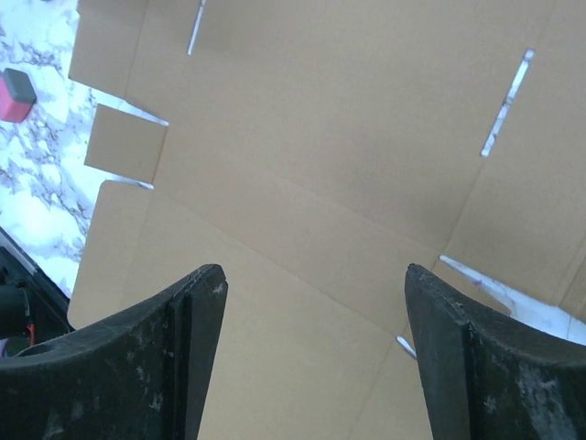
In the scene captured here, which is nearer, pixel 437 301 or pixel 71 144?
pixel 437 301

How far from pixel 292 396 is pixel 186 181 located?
0.632 ft

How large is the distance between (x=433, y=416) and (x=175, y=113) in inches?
12.52

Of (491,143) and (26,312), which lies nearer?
(491,143)

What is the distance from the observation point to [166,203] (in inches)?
14.18

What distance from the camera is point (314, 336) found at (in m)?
0.28

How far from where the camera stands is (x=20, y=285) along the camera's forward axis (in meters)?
0.49

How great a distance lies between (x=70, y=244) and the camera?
453 millimetres

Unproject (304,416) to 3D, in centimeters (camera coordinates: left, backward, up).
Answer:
(-0.9, -28.2, -14.1)

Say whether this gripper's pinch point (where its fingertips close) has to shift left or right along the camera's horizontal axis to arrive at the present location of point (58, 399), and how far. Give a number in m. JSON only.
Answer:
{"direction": "left", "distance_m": 0.043}

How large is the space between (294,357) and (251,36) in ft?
0.79

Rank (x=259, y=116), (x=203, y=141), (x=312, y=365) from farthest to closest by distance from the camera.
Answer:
(x=203, y=141) > (x=259, y=116) > (x=312, y=365)

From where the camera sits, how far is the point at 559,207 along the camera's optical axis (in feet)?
0.63

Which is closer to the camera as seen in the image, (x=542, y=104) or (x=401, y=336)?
(x=542, y=104)

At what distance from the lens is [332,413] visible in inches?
10.60

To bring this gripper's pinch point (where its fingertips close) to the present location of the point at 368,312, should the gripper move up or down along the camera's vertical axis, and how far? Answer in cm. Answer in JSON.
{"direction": "down", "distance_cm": 4.0}

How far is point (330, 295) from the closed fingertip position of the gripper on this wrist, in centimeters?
12.5

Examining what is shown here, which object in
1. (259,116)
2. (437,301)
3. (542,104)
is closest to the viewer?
(437,301)

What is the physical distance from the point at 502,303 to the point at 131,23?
394mm

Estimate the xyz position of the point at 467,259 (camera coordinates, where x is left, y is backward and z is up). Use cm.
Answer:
(-10.0, -21.8, -2.3)

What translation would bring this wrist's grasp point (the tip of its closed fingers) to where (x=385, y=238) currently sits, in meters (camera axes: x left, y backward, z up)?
(-0.050, -0.097, 0.008)

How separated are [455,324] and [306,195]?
19.8 centimetres

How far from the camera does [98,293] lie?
41.7cm

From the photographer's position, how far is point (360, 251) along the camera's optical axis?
0.26 metres

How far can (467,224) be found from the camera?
218 millimetres

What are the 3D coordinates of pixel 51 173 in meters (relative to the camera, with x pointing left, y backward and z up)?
(0.272, -0.472, 0.052)

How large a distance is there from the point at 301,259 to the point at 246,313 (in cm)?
6.8
